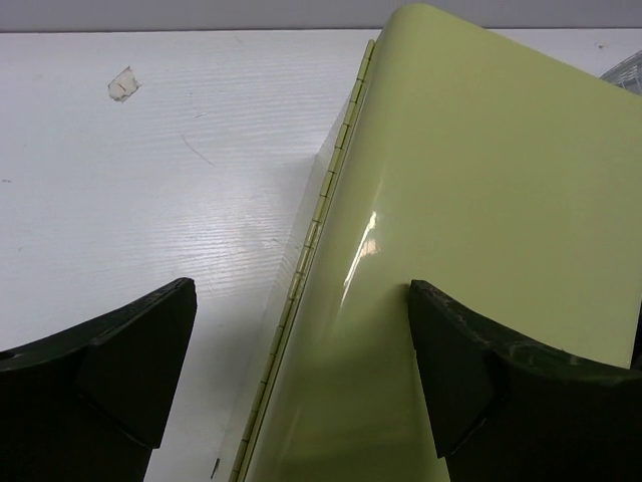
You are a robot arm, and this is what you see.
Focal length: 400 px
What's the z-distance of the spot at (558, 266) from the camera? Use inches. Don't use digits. six inches
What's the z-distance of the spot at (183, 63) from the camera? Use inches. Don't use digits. fourteen inches
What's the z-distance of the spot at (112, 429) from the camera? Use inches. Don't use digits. four inches
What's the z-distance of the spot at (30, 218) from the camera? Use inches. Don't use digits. thirteen inches
